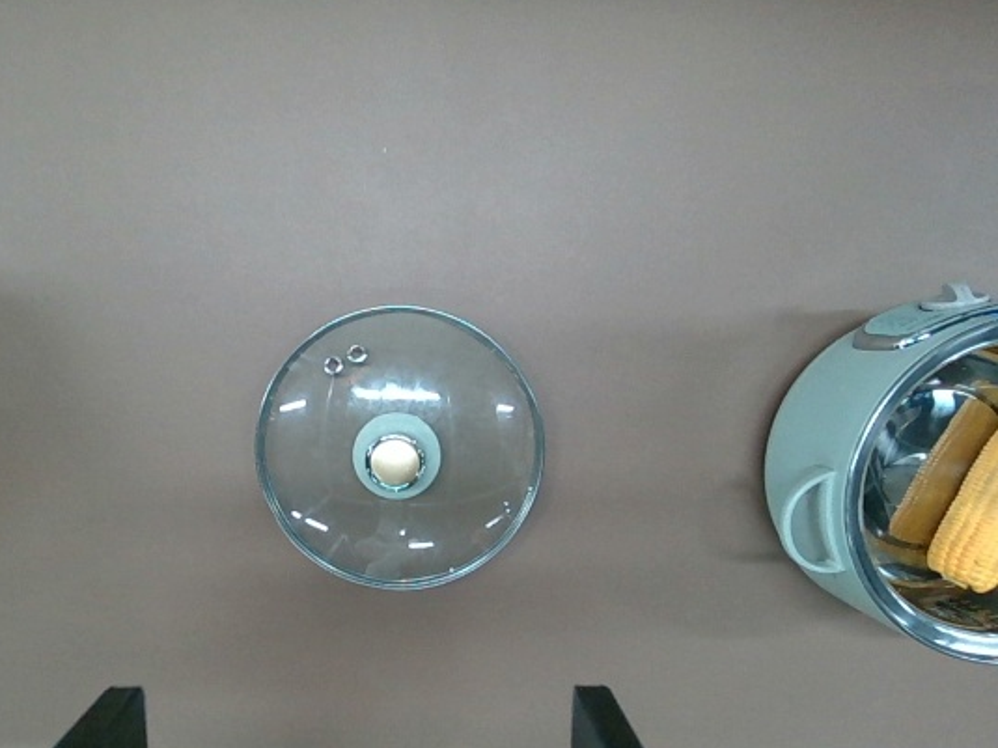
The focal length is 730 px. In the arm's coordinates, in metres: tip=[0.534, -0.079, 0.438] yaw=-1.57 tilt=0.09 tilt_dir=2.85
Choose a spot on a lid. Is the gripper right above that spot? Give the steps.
Lid: pixel (398, 431)
Going straight down, the gripper lands at: (407, 419)
Gap right in the picture ≈ -0.007 m
Gap up in the picture ≈ -0.009 m
Picture right, in the arm's axes = (cos(yaw), sin(yaw)) = (cos(-1.57), sin(-1.57)) = (0.001, -1.000)
Picture up, in the arm's axes = (-sin(yaw), cos(yaw)) = (1.000, 0.001)
Move = gap right × picture right + gap up × picture up = -0.007 × (0.001, -1.000) + (-0.009) × (1.000, 0.001) = (-0.009, 0.007) m
Target = tip + move = (0.534, -0.079) + (-0.009, 0.007) = (0.525, -0.072) m
Distance to move = √((-0.009)² + 0.007²) = 0.011 m
Lined up (within 0.02 m)? 0.011 < 0.02, so yes
